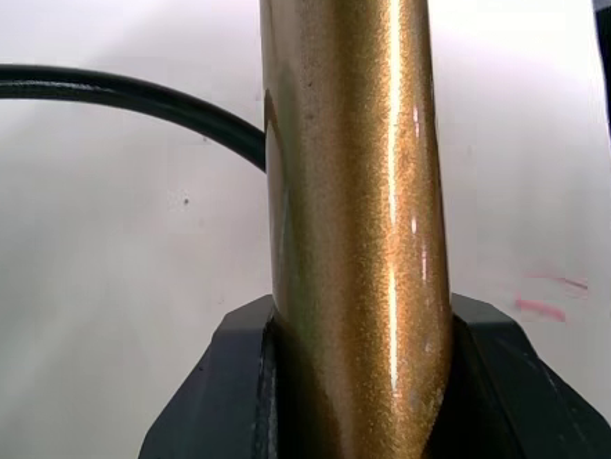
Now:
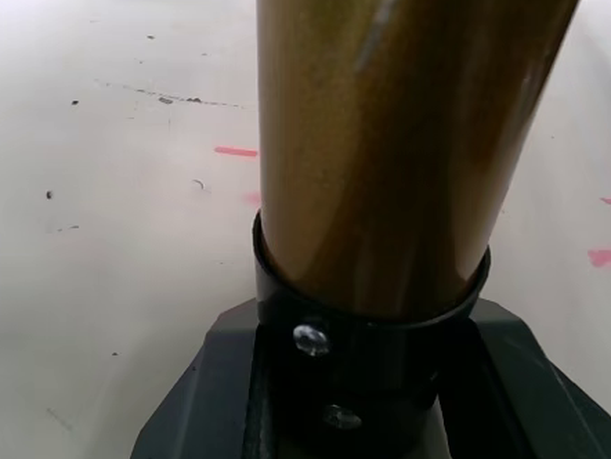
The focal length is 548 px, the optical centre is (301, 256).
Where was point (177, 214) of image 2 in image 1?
[263, 249]
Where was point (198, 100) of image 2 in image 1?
hidden
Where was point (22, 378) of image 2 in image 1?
[172, 324]
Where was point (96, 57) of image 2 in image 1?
hidden
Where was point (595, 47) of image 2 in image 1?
[567, 179]
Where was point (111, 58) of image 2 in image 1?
hidden
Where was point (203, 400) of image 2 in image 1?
on the gripper
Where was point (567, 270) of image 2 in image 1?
hidden
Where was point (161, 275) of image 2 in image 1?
[251, 284]
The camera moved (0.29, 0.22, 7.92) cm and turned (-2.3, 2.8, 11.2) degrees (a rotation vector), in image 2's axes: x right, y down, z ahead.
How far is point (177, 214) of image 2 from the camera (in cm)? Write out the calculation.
Match in image 1: (263, 249)
Lens distortion: small
Corrected for the turn = (263, 249) rotated by (2.3, -2.8, -11.2) degrees = (233, 237)
Parallax in x = 233 - 177 = 56 px
Pixels from centre = 233 - 301 = -68 px
Depth = (focal length * move right - pixels from centre * move ahead) / parallax = (548 * 0.29 - (-68) * 7.92) / 56 = (158.92 - (-538.56)) / 56 = 697.48 / 56 = 12.5 cm
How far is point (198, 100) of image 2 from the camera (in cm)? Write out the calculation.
Match in image 1: hidden, so can't triangulate
Depth by eye: about 15.2 cm
